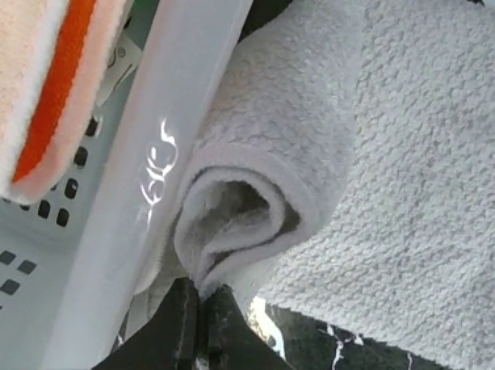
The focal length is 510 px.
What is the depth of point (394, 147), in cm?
18.7
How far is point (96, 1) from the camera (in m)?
0.107
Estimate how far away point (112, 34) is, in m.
0.113
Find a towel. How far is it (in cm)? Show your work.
Location: (410, 160)
Endpoints: (350, 329), (473, 4)
Apparent size = √((473 − 350)² + (329 − 4)²) = 347 px
Physical size ≈ 12.9 cm
Distance from the camera = focal length × physical size / apparent size = 510 × 12.9 / 347 = 19.0 cm
